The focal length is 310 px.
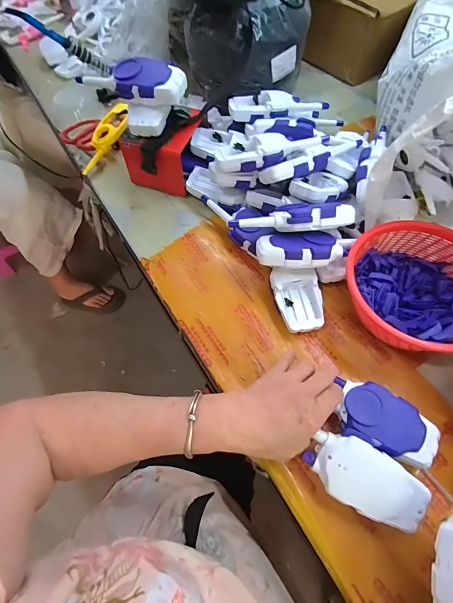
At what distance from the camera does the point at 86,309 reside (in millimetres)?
1234

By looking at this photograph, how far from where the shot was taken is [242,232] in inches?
18.91

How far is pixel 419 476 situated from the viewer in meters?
0.35

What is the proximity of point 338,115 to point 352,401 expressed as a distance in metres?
0.59

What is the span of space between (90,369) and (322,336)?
0.96 metres

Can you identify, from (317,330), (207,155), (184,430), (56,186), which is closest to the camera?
(184,430)

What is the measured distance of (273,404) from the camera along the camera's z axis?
323 millimetres

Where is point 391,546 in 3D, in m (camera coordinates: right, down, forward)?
(0.172, 0.255, 0.327)

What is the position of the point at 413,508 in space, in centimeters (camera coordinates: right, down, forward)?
(18.5, 20.5, 31.1)

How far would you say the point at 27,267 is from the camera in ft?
4.33

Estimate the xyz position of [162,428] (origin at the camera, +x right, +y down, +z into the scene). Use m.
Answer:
(-0.061, 0.121, 0.300)

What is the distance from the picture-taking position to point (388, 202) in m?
0.50

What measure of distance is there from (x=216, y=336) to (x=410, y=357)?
0.857 feet

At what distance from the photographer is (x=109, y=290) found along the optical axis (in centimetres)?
120.9

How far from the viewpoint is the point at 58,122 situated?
2.259 ft

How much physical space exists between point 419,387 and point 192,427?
0.30 metres

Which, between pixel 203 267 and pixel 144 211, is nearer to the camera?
pixel 203 267

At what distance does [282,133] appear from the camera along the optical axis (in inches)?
19.31

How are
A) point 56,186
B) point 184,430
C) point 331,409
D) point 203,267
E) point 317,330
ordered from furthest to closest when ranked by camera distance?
point 56,186 > point 203,267 > point 317,330 > point 331,409 > point 184,430

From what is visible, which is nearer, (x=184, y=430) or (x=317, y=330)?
(x=184, y=430)

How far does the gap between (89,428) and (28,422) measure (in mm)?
52

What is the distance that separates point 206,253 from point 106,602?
40.8 centimetres

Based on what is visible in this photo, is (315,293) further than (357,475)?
Yes
